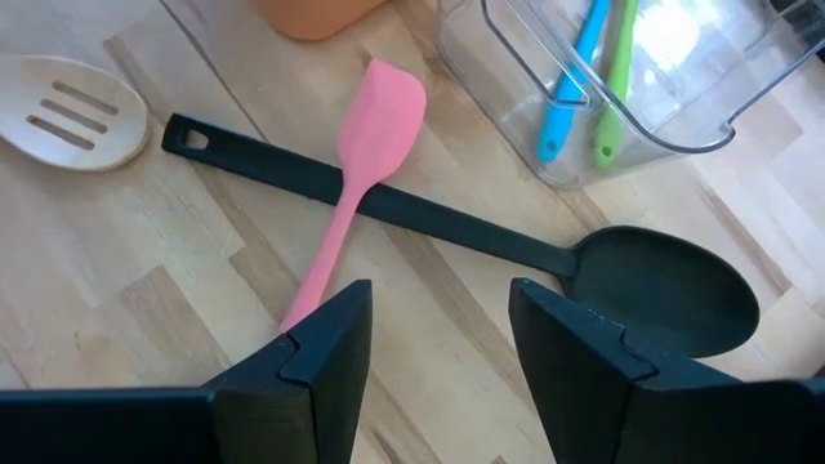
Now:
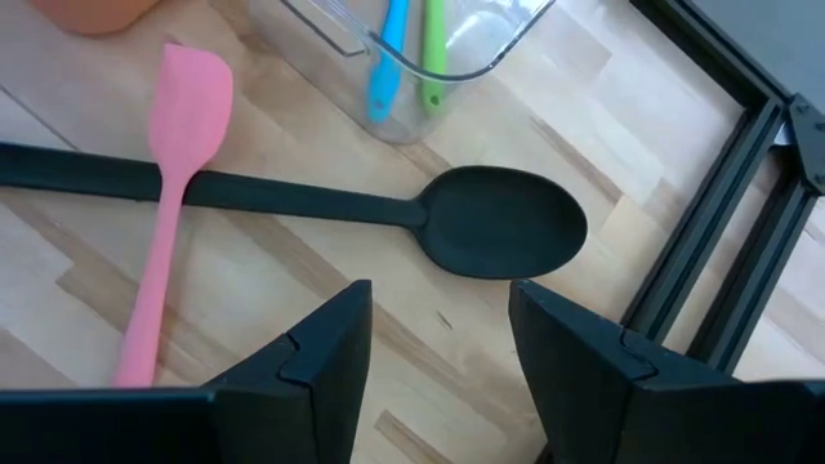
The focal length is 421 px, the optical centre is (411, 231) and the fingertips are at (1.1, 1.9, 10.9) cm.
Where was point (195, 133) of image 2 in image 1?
[383, 148]
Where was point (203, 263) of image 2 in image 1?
[356, 270]
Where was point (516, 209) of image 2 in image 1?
[677, 281]
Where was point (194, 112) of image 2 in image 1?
[386, 128]
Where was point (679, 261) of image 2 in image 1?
out of view
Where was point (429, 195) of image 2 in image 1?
[585, 248]
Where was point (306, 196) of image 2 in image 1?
[466, 225]
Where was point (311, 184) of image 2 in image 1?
[473, 215]
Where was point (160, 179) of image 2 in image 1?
[341, 185]
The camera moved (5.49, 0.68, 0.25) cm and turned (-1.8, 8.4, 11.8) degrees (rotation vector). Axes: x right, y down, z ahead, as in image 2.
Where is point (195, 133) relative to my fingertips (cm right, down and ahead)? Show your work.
Match in image 1: (383, 148)
Lens distortion: small
Corrected for the turn = (383, 148) rotated by (1.8, -8.4, -11.8) degrees = (302, 146)
Shift in x = 302 - 195 = 107 px
Pixels from centre = 302 - 411 = -109 px
Depth = (focal length * move right - pixels from centre * move ahead) / shift = (421 * 5.49 - (-109) * 0.25) / 107 = (2311.29 - (-27.25)) / 107 = 2338.54 / 107 = 21.9 cm
Right of the camera: about -11.4 cm
Down from the camera: about -5.1 cm
Offset = (right, down, depth) - fingertips = (-11.4, -5.1, 21.9) - (1.1, 1.9, 10.9) = (-12.5, -7.0, 11.0) cm
Between the fingers? no
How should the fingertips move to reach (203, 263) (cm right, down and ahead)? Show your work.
Match in image 1: (356, 270)
Lens distortion: small
Corrected for the turn = (356, 270) rotated by (1.8, -8.4, -11.8) degrees = (300, 275)
Shift in x = 300 - 203 = 97 px
Pixels from centre = 300 - 411 = -111 px
Depth = (focal length * move right - pixels from centre * move ahead) / shift = (421 * 5.49 - (-111) * 0.25) / 97 = (2311.29 - (-27.75)) / 97 = 2339.04 / 97 = 24.1 cm
Right of the camera = (x - centre x) * depth / focal length = (203 - 411) * 24.1 / 421 = -11.9 cm
Down from the camera = (y - centre y) * depth / focal length = (263 - 231) * 24.1 / 421 = 1.8 cm
Offset = (right, down, depth) - fingertips = (-11.9, 1.8, 24.1) - (1.1, 1.9, 10.9) = (-13.0, -0.1, 13.2) cm
Between the fingers? no
